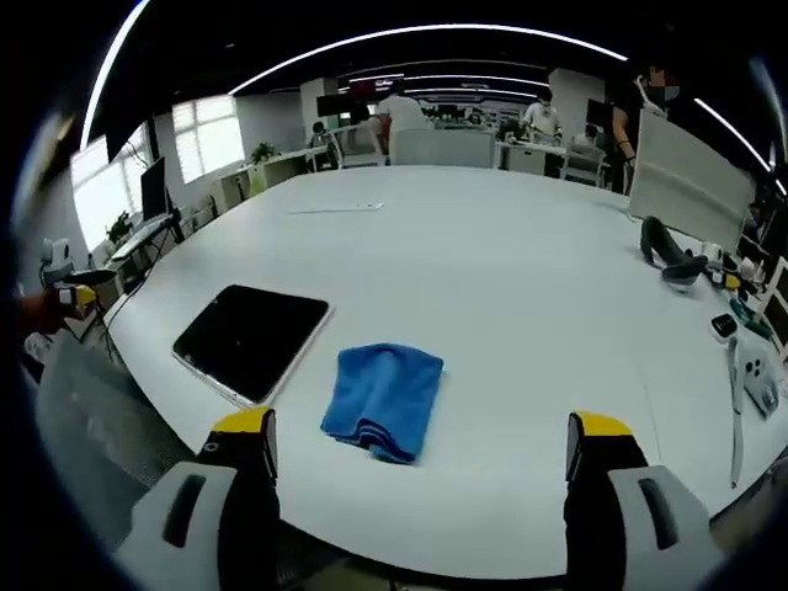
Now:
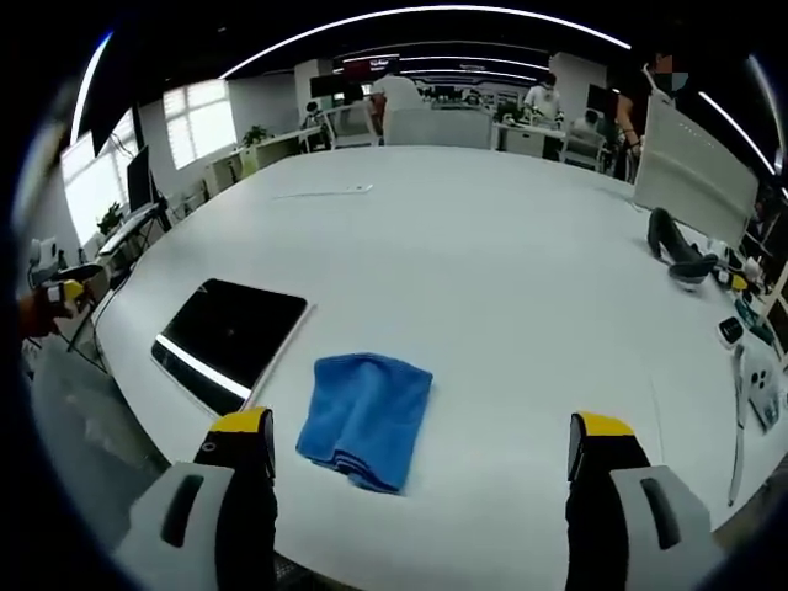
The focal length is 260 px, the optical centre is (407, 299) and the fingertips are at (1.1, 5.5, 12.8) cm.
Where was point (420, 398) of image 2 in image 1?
[432, 381]
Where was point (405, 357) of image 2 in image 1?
[419, 346]
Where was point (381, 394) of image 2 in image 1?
[397, 377]
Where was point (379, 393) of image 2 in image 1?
[396, 376]
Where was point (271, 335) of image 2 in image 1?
[295, 333]
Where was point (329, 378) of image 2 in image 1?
[351, 366]
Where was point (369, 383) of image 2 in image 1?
[388, 368]
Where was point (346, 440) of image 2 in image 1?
[369, 412]
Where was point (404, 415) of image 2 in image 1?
[417, 395]
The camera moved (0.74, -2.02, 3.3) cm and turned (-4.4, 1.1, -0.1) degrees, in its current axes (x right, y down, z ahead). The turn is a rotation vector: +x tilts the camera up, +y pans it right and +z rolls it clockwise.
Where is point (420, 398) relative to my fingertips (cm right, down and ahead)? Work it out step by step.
Match in image 1: (432, 381)
Lens distortion: small
Without the rotation = (432, 381) rotated by (4.4, -1.1, 0.1) degrees = (426, 359)
Disparity in y = 359 - 398 = -39 px
Pixels from centre = 359 - 299 = 60 px
Depth = (focal length * move down - pixels from centre * move ahead) / disparity = (260 * (-2.02) - 60 * 3.3) / (-39) = (-525.2 - 198) / (-39) = -723.2 / (-39) = 18.5 cm
Right of the camera ~ 1.0 cm
Down from the camera ~ 7.4 cm
From the fingertips = (right, down, depth) - fingertips = (1.0, 7.4, 18.5) - (1.1, 5.5, 12.8) = (-0.1, 1.9, 5.7) cm
If I closed now, would that point be between the fingertips? no
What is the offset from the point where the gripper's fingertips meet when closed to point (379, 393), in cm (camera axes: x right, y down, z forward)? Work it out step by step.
Match in image 1: (396, 376)
Lens distortion: small
Without the rotation = (396, 376) rotated by (4.4, -1.1, 0.1) degrees = (391, 355)
Disparity in y = 355 - 393 = -38 px
Pixels from centre = 355 - 299 = 56 px
Depth = (focal length * move down - pixels from centre * move ahead) / disparity = (260 * (-2.02) - 56 * 3.3) / (-38) = (-525.2 - 184.8) / (-38) = -710 / (-38) = 18.7 cm
Right of the camera ~ -2.1 cm
Down from the camera ~ 7.1 cm
From the fingertips = (right, down, depth) - fingertips = (-2.1, 7.1, 18.7) - (1.1, 5.5, 12.8) = (-3.2, 1.6, 5.9) cm
If I closed now, would that point be between the fingertips? no
